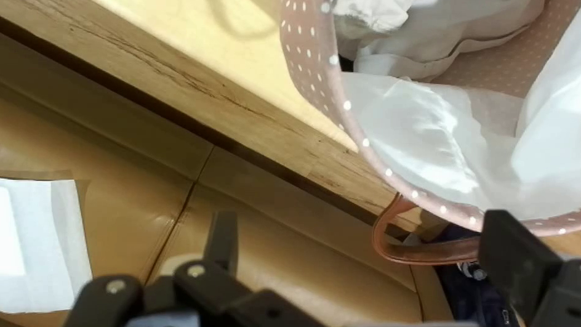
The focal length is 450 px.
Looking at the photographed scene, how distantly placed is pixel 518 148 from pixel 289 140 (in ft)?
2.45

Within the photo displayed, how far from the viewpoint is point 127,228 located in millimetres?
822

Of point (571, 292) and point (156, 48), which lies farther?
point (156, 48)

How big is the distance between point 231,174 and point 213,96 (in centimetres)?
22.1

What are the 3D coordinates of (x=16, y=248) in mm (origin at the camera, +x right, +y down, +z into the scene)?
(-518, 160, 832)

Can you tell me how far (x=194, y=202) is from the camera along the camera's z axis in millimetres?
846

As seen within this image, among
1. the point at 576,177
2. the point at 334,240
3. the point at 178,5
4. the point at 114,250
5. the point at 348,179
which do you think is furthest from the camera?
the point at 348,179

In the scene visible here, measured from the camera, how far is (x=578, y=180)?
0.37m

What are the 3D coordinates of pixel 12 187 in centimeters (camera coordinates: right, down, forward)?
(-48.2, 4.2, 76.9)

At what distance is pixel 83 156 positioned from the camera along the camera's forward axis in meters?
0.79

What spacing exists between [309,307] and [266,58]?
47.9 cm

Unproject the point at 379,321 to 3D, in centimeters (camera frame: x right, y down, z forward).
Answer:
(17.5, 31.2, 88.5)

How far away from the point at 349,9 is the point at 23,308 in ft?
2.85

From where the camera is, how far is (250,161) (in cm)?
116.8

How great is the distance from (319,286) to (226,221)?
759 mm

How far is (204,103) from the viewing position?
3.632 ft

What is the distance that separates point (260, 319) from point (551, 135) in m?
0.40

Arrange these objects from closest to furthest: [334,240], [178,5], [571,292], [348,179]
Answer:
[571,292], [178,5], [334,240], [348,179]

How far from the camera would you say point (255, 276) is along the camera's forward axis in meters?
0.85

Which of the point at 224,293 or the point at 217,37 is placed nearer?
the point at 224,293

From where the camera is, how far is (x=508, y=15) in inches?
21.55

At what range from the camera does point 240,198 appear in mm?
932
